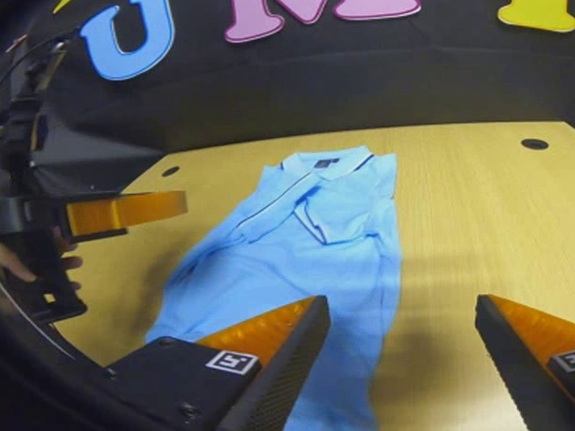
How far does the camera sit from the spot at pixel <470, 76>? about 18.0 in
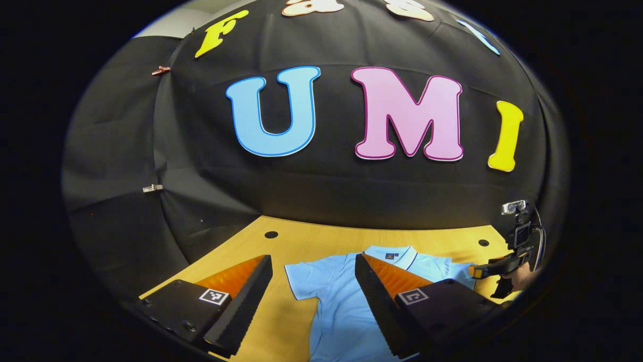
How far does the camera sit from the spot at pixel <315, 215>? about 24.8 in
